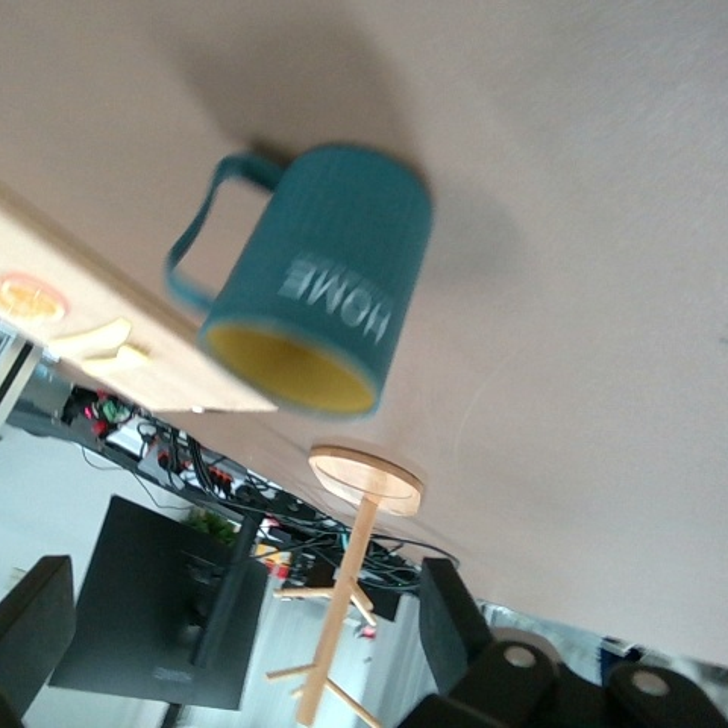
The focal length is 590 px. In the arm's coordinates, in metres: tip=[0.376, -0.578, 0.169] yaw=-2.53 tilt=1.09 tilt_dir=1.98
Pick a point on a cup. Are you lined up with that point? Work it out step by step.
Cup: at (310, 305)
Spot straight below the gripper: (414, 133)
Error right in the image ≈ -0.015 m
Error up in the image ≈ -0.008 m
Image right, in the arm's axes = (cos(yaw), sin(yaw)) = (cos(-2.53), sin(-2.53)) = (-0.819, -0.574)
Image up, in the arm's axes = (-sin(yaw), cos(yaw)) = (0.574, -0.819)
Move = error right × image right + error up × image up = -0.015 × (-0.819, -0.574) + (-0.008) × (0.574, -0.819) = (0.008, 0.015) m
New position = tip + move = (0.376, -0.578) + (0.008, 0.015) = (0.384, -0.563) m
Length of the move = √(0.008² + 0.015²) = 0.017 m
Lined up (within 0.02 m)? 0.017 < 0.02, so yes
